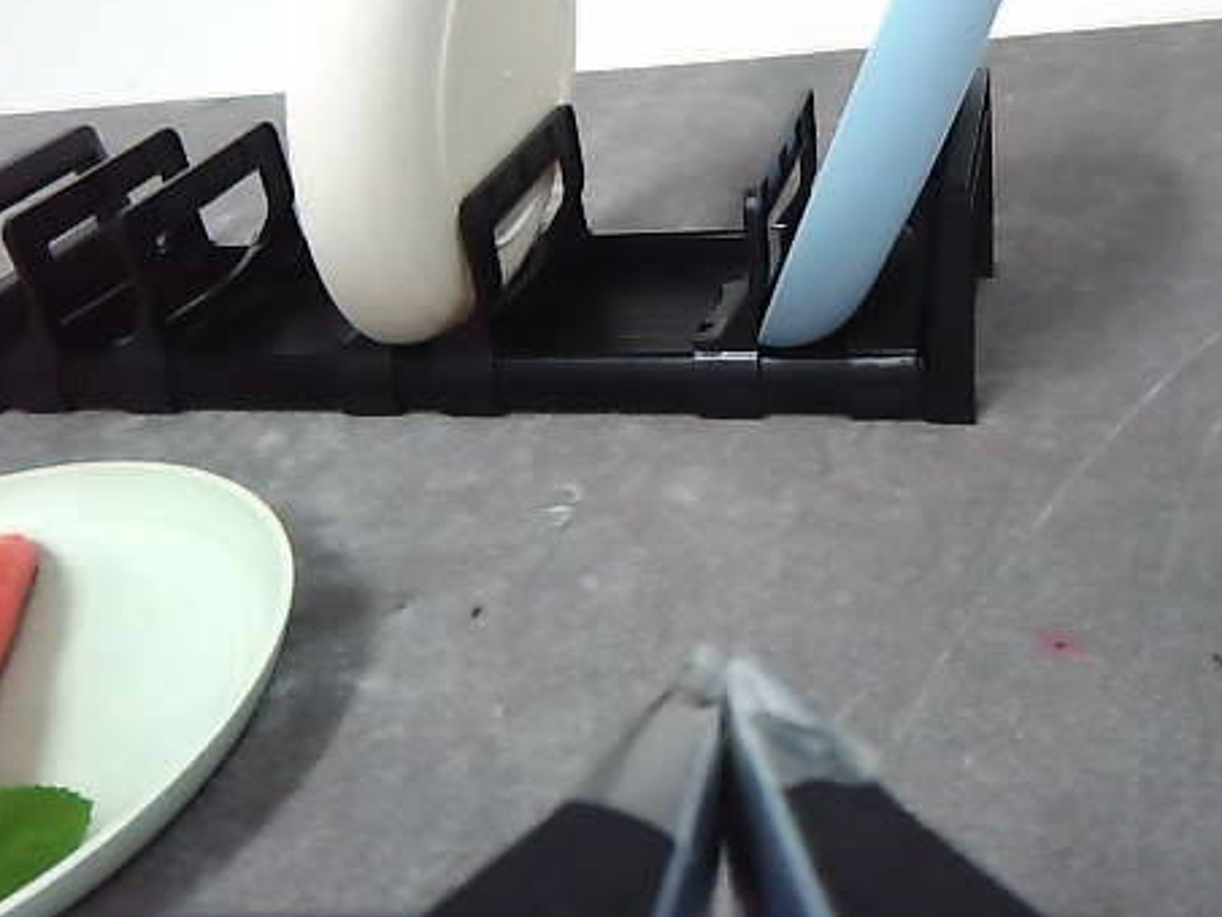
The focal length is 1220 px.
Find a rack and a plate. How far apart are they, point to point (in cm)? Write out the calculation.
Rack: pixel (125, 309), depth: about 49.5 cm
Plate: pixel (912, 79), depth: about 31.5 cm
Gap in the image plane: about 29.3 cm
Depth gap = 49.5 - 31.5 = 18.0 cm
Straight-line distance = sqrt(gap in the image plane^2 + depth gap^2) = sqrt(29.3^2 + 18.0^2) = 34.4 cm
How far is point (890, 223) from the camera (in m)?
0.347
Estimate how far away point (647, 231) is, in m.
0.574
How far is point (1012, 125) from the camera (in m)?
0.612
